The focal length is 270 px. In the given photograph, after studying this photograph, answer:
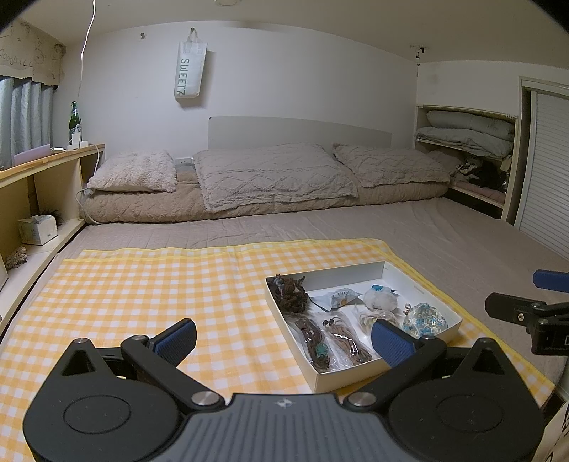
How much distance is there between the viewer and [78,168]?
2.561 feet

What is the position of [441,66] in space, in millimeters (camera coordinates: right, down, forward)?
(1047, -1275, 1168)

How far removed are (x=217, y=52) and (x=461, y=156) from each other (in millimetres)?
1683

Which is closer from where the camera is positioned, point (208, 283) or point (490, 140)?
point (208, 283)

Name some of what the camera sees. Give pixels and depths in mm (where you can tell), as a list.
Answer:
- wooden shelf [46,160]
- blue floral pouch [425,318]: 442 mm
- white puff [381,299]: 511 mm
- green bottle [74,121]
- dark brown scrunchie [289,293]: 499 mm
- tissue box [37,230]

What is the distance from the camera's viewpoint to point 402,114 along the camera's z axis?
1.517m

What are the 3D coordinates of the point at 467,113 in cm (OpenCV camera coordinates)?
(114.6, -90.9, 116.6)

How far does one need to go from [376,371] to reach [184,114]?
135.9cm

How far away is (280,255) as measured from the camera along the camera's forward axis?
2.473ft

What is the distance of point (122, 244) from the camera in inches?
29.45

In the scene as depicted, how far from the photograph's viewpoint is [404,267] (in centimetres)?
71.9

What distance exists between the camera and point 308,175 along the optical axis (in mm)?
1169

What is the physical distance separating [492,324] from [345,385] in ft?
1.370

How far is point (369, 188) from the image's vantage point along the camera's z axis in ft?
4.086

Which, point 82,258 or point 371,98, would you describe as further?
point 371,98

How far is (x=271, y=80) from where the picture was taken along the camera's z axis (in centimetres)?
119.0

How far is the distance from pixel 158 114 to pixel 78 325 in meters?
1.130

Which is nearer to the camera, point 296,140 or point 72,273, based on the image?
point 72,273
